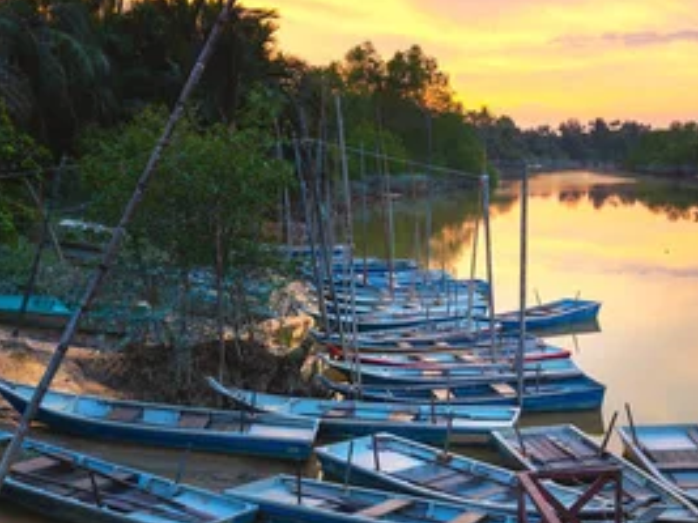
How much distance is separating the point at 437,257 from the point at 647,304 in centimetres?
1700

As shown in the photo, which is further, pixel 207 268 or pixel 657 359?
pixel 657 359

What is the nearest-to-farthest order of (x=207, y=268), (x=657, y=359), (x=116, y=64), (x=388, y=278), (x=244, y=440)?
1. (x=244, y=440)
2. (x=207, y=268)
3. (x=657, y=359)
4. (x=388, y=278)
5. (x=116, y=64)

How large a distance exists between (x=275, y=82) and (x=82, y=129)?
605 inches

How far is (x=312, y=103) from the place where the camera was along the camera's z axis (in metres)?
61.7

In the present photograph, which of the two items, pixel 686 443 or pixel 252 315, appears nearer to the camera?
pixel 686 443

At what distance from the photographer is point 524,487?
9.85 metres

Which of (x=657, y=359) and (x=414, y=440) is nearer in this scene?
(x=414, y=440)

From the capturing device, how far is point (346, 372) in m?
22.2

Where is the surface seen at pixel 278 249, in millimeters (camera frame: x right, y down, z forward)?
(-1568, -257, 21993)

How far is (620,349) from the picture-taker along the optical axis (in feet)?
92.2

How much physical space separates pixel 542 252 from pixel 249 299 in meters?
35.2

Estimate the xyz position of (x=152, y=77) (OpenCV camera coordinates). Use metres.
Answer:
(-10.85, -10.26, 55.11)

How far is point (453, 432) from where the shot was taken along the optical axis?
1727 cm

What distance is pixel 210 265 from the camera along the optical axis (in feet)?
65.6

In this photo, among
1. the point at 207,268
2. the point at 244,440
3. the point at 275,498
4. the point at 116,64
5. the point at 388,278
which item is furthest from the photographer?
the point at 116,64

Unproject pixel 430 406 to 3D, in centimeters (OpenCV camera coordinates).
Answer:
(156, 278, 1831)

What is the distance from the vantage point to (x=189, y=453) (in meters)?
17.2

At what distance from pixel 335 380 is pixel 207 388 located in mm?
3664

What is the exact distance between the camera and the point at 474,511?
12.9 metres

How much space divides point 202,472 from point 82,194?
30928 mm

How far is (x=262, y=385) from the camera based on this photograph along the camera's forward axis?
2084 centimetres

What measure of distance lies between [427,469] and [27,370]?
10575mm
